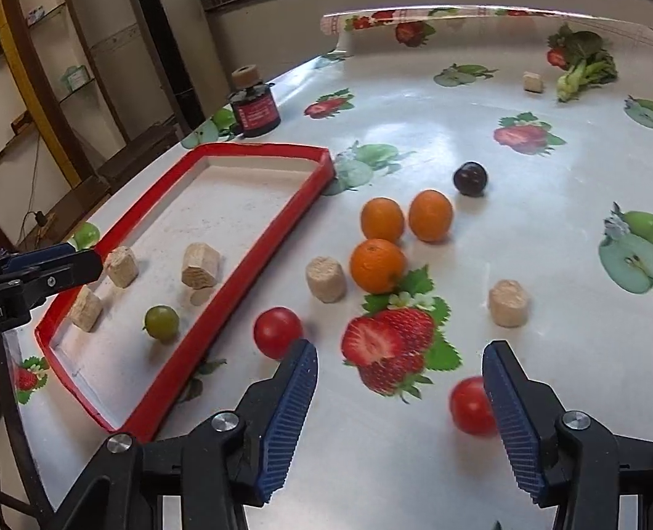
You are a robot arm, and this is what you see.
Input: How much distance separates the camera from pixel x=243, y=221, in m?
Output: 0.348
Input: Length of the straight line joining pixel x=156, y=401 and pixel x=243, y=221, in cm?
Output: 18.5
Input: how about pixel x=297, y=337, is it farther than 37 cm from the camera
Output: No.
